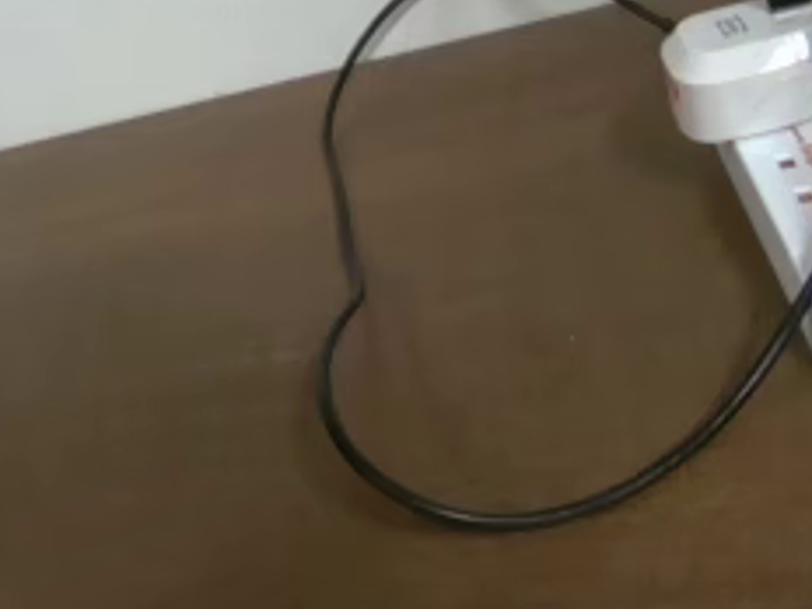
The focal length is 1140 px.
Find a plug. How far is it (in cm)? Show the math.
Position in the image: (764, 64)
Endpoints: (756, 2), (787, 125)
Apparent size = sqrt((787 - 756)^2 + (125 - 2)^2) = 127 px
Actual size: about 4.5 cm
Depth = focal length * actual size / apparent size = 1140 * 4.5 / 127 = 40.4 cm
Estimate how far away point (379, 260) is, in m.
0.446
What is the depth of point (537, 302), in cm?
39.4
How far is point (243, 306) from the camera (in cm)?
44.8
